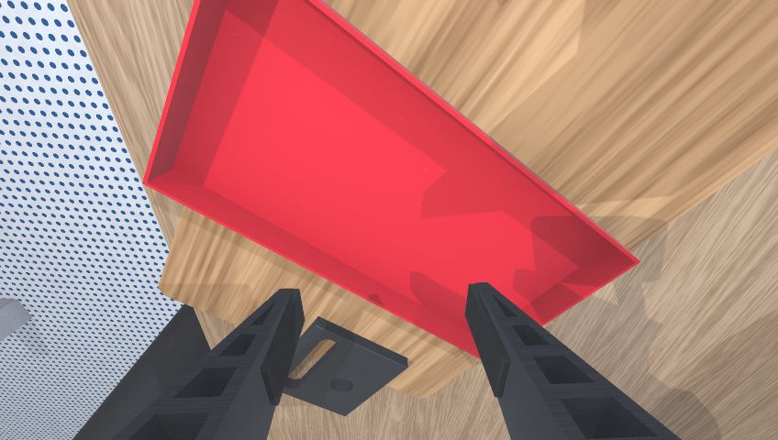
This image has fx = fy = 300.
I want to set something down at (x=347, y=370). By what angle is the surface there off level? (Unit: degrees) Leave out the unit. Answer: 0
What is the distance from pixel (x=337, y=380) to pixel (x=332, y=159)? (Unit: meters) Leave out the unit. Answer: 0.21
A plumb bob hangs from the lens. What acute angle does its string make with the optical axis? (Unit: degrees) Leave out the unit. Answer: 31
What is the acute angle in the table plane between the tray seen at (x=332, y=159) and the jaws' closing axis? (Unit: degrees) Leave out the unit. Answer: 36
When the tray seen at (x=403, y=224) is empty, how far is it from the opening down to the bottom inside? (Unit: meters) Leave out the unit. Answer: 0.02
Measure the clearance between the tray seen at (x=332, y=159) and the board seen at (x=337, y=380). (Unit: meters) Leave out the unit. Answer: 0.06
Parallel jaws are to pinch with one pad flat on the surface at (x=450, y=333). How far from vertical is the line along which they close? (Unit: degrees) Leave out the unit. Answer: 90
